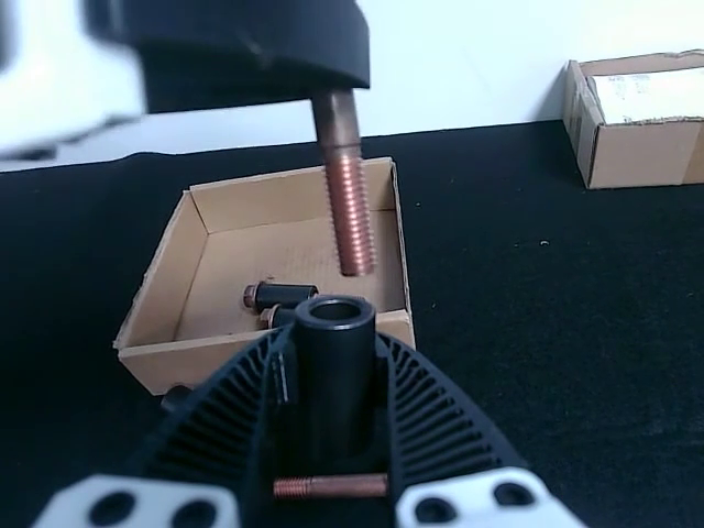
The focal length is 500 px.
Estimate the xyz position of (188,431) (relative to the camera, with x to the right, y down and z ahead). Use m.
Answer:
(-0.029, 0.032, 0.091)

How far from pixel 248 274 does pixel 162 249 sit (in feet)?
0.201

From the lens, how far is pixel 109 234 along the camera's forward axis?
43.6cm

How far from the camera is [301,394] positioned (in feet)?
0.400

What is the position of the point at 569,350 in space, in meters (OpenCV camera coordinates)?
(0.118, 0.050, 0.266)

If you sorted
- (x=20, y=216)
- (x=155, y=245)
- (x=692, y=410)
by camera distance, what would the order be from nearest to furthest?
(x=692, y=410)
(x=155, y=245)
(x=20, y=216)

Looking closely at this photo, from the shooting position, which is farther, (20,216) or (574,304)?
(20,216)

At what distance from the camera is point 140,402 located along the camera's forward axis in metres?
0.296

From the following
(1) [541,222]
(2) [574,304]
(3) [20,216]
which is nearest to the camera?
(2) [574,304]

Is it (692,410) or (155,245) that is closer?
(692,410)

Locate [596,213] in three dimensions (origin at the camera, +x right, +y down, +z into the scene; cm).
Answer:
(17.1, -2.9, 34.4)

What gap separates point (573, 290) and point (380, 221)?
14.3cm

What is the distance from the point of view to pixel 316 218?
15.35 inches

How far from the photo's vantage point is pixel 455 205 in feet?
1.251

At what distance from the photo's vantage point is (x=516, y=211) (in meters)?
0.362

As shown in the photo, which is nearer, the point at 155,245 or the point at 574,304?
the point at 574,304

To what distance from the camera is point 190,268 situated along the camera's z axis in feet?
1.183

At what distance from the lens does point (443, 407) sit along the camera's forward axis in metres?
0.099

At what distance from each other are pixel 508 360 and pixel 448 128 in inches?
10.15

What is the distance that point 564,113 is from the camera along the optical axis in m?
0.426

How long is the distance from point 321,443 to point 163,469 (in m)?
0.049

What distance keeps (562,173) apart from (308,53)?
0.347m

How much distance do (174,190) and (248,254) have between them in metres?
0.140
